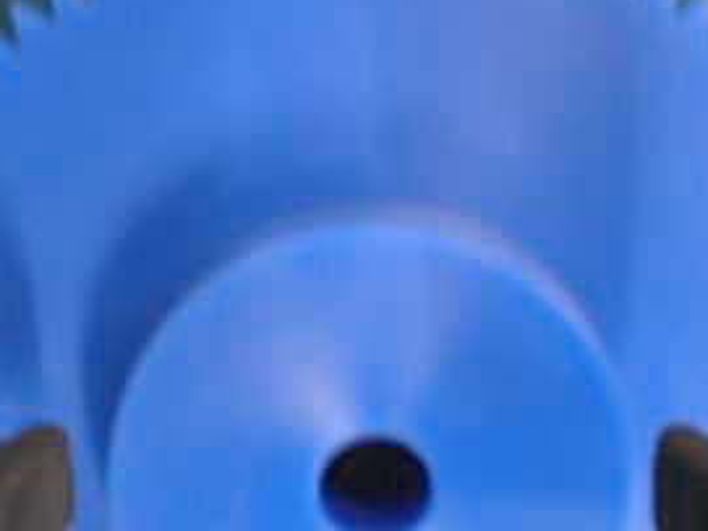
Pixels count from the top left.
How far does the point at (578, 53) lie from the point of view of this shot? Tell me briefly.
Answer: The point at (578, 53) is at a depth of 6.6 inches.
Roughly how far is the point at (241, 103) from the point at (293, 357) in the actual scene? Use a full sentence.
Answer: The Euclidean distance from the point at (241, 103) to the point at (293, 357) measures 1.0 inches.
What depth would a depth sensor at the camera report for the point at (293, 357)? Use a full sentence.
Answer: From the lens, the point at (293, 357) is about 6.4 inches away.
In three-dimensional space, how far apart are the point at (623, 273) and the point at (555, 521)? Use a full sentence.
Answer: The direct distance between the point at (623, 273) and the point at (555, 521) works out to 1.0 inches.
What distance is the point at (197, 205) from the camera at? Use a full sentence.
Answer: The point at (197, 205) has a depth from the camera of 6.6 inches.
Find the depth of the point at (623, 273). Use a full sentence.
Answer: Looking through the camera, the point at (623, 273) is about 6.6 inches away.
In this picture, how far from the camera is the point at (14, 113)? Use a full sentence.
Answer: The estimated depth of the point at (14, 113) from the camera is 6.6 inches.
